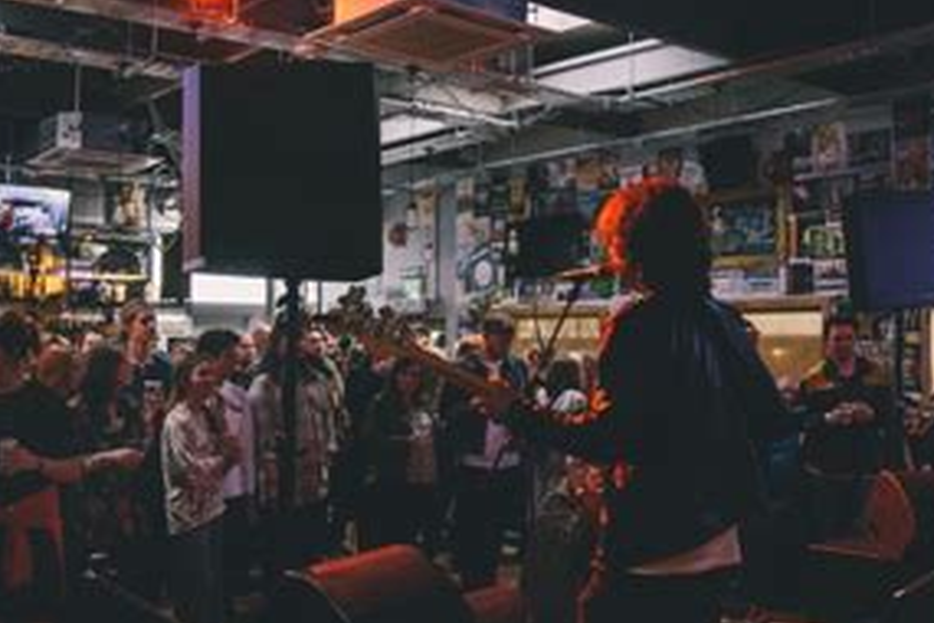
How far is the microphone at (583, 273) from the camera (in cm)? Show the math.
Edges: (557, 277), (615, 271)
True size across the view ≈ 15.3 cm
Apparent size = √((615 − 557)² + (277 − 271)²) = 58 px
Focal length ≈ 1000 px
Depth = focal length × true size / apparent size = 1000 × 15.3 / 58 = 263.8 cm
